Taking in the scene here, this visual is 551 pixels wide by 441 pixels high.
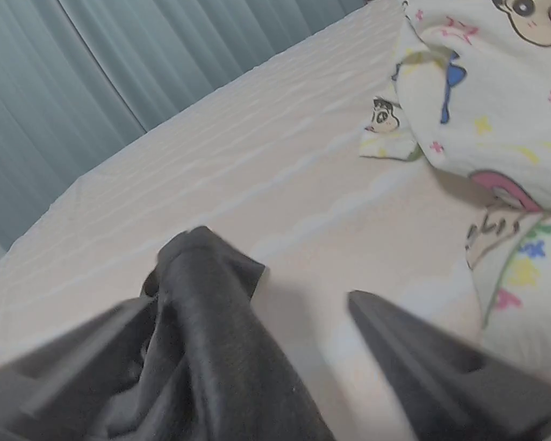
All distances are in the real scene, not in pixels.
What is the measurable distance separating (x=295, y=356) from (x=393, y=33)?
0.50 meters

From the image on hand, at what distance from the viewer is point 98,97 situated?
115.3 cm

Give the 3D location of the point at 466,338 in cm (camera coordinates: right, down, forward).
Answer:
(6.9, 4.5, 9.1)

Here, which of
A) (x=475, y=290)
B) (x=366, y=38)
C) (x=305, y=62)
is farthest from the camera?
(x=305, y=62)

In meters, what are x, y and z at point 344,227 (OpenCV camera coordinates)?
(0.040, 0.005, 0.160)

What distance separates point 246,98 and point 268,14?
86.4cm

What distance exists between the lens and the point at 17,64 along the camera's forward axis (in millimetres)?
957

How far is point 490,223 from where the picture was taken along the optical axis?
3.97 inches

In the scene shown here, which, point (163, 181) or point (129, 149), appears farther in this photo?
point (129, 149)

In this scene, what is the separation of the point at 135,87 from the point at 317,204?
136.3 cm

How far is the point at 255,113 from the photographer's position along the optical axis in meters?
0.43

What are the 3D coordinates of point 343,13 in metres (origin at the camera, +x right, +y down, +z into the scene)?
(0.375, -1.010, 1.139)

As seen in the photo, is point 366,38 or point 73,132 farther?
point 73,132

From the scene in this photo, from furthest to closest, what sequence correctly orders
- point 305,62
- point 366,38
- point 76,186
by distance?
point 76,186 > point 305,62 > point 366,38

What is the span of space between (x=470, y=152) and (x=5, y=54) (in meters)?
1.92

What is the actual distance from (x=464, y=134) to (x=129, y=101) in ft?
4.80

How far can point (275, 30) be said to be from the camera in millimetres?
1118

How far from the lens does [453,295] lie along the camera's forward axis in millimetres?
103

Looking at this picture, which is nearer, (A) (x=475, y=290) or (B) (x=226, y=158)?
(A) (x=475, y=290)

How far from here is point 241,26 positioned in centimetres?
108.4

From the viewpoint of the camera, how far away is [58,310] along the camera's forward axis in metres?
0.24

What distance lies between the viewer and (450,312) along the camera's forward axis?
100 mm

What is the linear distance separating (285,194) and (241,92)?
0.53 m
